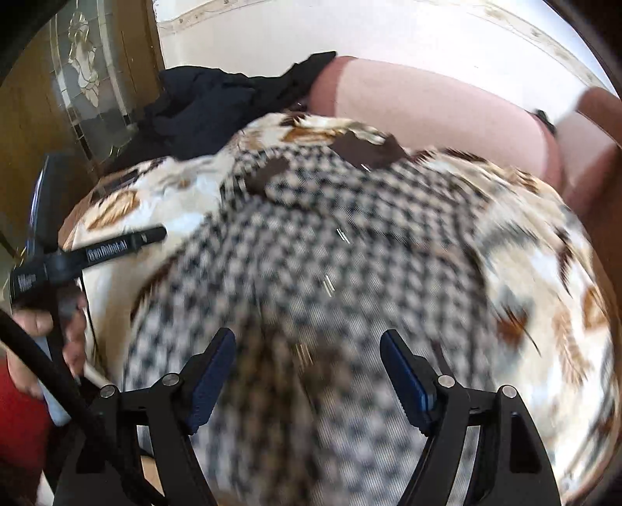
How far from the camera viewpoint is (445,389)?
6.5 centimetres

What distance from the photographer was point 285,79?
1.803 feet

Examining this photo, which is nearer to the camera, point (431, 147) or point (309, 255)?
point (309, 255)

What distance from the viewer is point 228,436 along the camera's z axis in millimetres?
173

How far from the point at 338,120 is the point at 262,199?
36.8 centimetres

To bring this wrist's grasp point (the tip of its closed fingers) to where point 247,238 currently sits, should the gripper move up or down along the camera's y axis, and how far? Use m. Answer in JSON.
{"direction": "up", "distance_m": 0.075}

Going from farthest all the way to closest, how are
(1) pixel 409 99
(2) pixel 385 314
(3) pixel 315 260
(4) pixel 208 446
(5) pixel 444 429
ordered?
(1) pixel 409 99 → (3) pixel 315 260 → (2) pixel 385 314 → (4) pixel 208 446 → (5) pixel 444 429

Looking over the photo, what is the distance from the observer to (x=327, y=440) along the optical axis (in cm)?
17.2

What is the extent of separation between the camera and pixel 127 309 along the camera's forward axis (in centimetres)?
25.6

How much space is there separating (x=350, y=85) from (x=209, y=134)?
0.390 meters

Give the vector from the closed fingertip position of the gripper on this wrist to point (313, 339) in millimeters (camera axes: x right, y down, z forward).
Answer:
(6, 35, 101)

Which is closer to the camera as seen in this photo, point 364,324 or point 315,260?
point 364,324

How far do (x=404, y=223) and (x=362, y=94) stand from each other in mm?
440

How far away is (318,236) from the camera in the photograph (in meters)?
0.314

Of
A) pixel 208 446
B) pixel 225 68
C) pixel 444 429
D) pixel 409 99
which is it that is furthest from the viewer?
pixel 225 68

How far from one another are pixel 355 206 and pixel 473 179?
13.48 inches

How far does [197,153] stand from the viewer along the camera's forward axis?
484mm

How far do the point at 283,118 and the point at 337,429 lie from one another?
63.9cm

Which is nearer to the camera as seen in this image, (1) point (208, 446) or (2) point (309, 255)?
(1) point (208, 446)

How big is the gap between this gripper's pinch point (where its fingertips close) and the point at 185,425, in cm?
8.5

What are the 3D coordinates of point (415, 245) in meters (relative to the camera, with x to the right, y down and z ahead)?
(0.144, -0.029, 0.296)

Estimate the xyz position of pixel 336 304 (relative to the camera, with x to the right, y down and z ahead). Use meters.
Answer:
(0.031, 0.040, 0.251)

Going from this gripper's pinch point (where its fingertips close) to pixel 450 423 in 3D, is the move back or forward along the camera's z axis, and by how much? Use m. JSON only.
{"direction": "back", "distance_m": 0.079}

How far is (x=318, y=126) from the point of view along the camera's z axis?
0.540m

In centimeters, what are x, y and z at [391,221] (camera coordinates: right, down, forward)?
(11.8, -6.4, 31.7)

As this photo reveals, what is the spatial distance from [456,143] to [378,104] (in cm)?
22.9

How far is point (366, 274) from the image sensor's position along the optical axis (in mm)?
273
